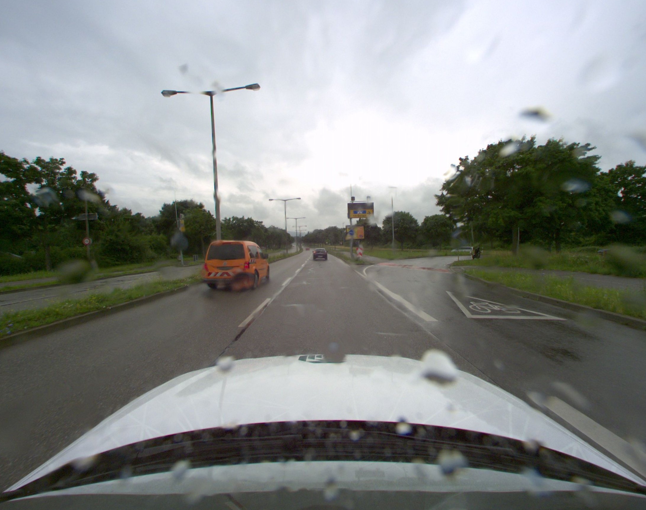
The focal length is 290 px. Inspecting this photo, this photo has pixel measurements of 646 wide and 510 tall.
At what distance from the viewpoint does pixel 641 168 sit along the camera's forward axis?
118 ft

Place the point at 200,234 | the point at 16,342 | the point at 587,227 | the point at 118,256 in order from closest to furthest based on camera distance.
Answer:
the point at 16,342 < the point at 587,227 < the point at 118,256 < the point at 200,234

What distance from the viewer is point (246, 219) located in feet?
239

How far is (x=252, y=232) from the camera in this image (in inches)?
2886

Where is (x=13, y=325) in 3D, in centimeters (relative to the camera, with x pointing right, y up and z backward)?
(-532, -120, -489)

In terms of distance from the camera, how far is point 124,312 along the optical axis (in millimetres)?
6989

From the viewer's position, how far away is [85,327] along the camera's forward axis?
18.9ft

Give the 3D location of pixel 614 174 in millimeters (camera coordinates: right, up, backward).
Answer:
(37237, 10150, -37135)

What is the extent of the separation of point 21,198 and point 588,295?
4272 cm

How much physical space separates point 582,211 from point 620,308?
98.7ft

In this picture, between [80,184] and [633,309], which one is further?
[80,184]

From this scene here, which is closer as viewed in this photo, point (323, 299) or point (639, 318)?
point (639, 318)

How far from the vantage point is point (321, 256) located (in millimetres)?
33058

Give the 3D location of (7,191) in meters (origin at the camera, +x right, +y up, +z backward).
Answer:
(-27.83, 5.53, -24.67)

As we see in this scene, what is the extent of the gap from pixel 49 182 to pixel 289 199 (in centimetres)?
3141

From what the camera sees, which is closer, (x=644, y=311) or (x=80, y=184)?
(x=644, y=311)

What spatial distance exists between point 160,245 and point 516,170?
5026 centimetres

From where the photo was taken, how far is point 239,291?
29.9ft

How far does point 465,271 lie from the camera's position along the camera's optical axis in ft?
54.1

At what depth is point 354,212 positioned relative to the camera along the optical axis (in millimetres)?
28782

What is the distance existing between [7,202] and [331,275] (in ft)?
99.8

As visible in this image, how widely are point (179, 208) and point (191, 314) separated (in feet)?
184

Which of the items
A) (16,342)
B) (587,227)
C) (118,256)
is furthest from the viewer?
(118,256)
